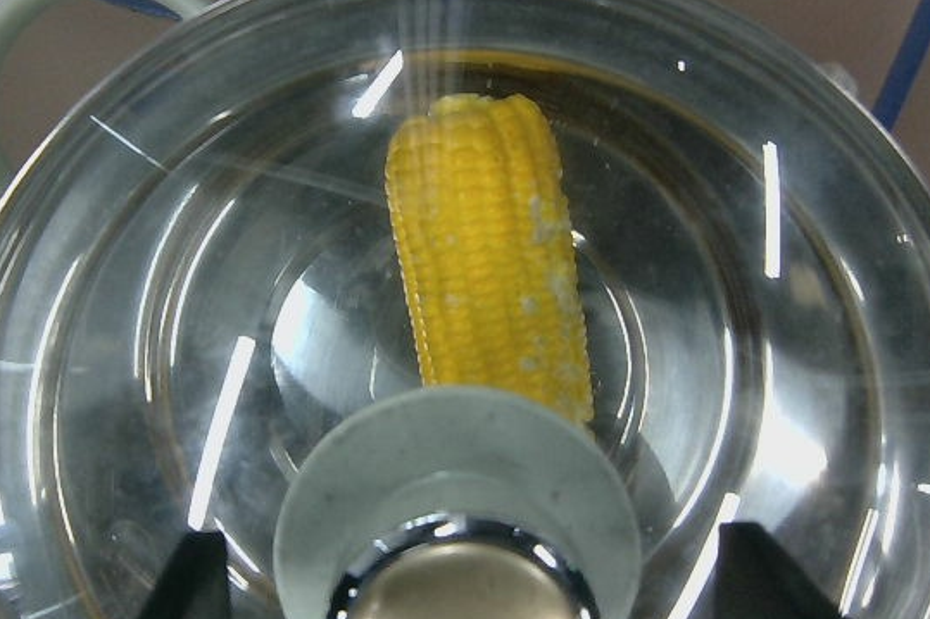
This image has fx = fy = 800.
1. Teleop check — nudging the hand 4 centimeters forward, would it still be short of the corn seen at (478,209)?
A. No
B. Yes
B
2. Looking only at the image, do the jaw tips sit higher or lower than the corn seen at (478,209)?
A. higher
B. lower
B
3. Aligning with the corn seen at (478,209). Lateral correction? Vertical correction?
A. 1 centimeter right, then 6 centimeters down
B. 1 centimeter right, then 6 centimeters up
B
